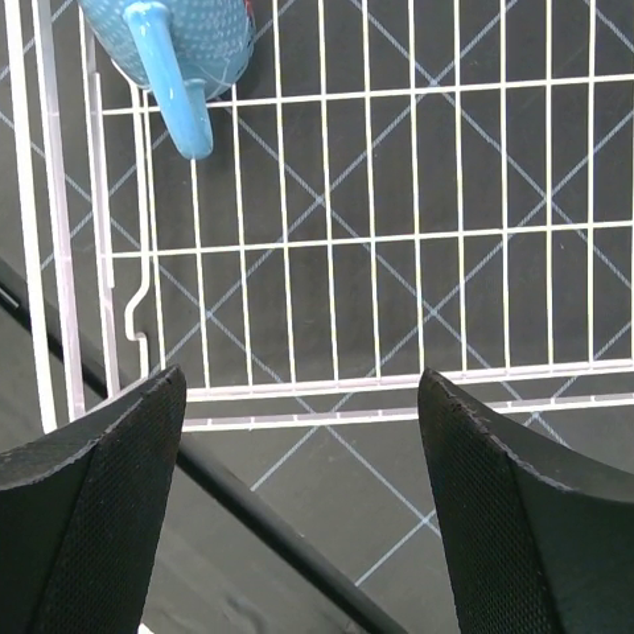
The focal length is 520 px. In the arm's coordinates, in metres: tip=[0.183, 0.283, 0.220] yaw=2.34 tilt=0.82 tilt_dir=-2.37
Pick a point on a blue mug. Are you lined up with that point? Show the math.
Blue mug: at (182, 49)
Where the gripper would land, going straight down: (307, 326)
Error right in the picture ≈ -0.057 m
Error up in the picture ≈ 0.136 m
Picture right, in the arm's axes = (cos(yaw), sin(yaw)) = (cos(2.34), sin(2.34)) = (-0.696, 0.718)
Picture up, in the arm's axes = (-sin(yaw), cos(yaw)) = (-0.718, -0.696)
Move = error right × picture right + error up × picture up = -0.057 × (-0.696, 0.718) + 0.136 × (-0.718, -0.696) = (-0.058, -0.136) m
Goal = tip + move = (0.183, 0.283) + (-0.058, -0.136) = (0.125, 0.147) m
Distance to move = √((-0.058)² + (-0.136)²) = 0.148 m
Lined up (within 0.02 m)? 0.148 ≥ 0.02, so no
